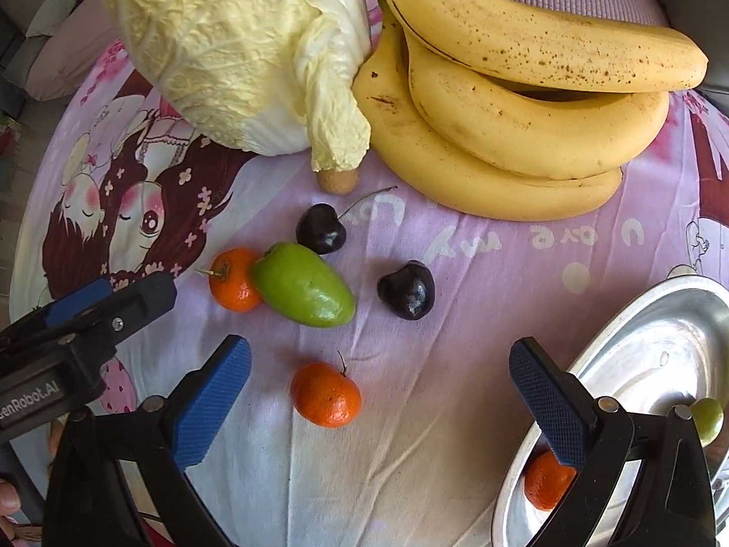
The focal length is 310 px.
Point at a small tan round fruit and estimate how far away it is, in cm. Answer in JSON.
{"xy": [339, 180], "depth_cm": 16.2}
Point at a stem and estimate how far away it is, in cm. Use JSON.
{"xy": [367, 200], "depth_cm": 16.9}
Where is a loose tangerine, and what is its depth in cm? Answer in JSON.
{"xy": [326, 395], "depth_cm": 13.2}
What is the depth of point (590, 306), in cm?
14.4
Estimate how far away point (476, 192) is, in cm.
14.2
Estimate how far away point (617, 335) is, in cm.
13.2
